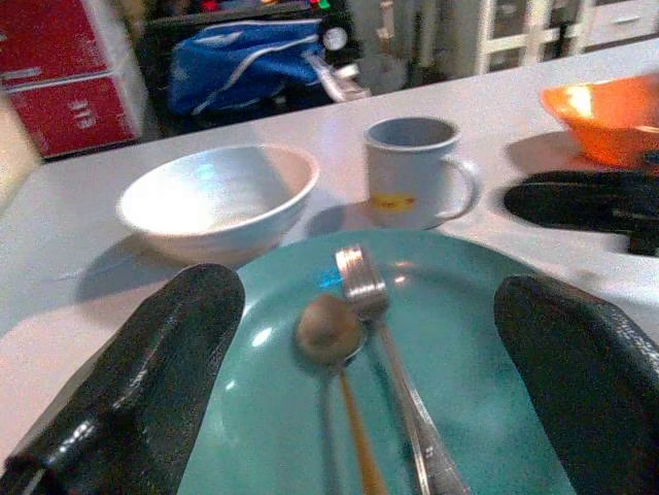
(1) What's the distance to the fork located at 376,321 from the camera position in cm? No need to be exact. Answer in a sentence.
Solution: Looking through the camera, the fork located at 376,321 is about 25 cm away.
(2) Estimate how far from the lens the spoon located at 330,334 is. (in cm) No need to be exact. Answer in a sentence.
Solution: From where the picture was taken, the spoon located at 330,334 is about 24 cm away.
(3) How far is the spot at 570,426 from where the picture was taken in cm? No need to be exact. Answer in a sentence.
Solution: The spot at 570,426 lies at roughly 7 cm from the camera.
(4) How far off is the spot at 236,159 from whoever took this picture in cm? No need to be exact. Answer in a sentence.
Solution: Seen from the camera, the spot at 236,159 lies at a depth of 38 cm.
(5) which is nearer, the spot at 24,264 or the spot at 300,59
Answer in a sentence.
Solution: In this photo, of the spot at 24,264 and the spot at 300,59, the one closer to the camera is the spot at 24,264.
(6) what is distance between the spoon located at 330,334 and the fork located at 376,321
(in cm) No need to be exact. Answer in a sentence.
Solution: The spoon located at 330,334 and the fork located at 376,321 sit about 3 cm from each other.
(7) How far is the spot at 470,476 from the spot at 189,188 in cm? No need to be exact. Answer in a sentence.
Solution: Going straight from the spot at 470,476 to the spot at 189,188 covers 31 cm.
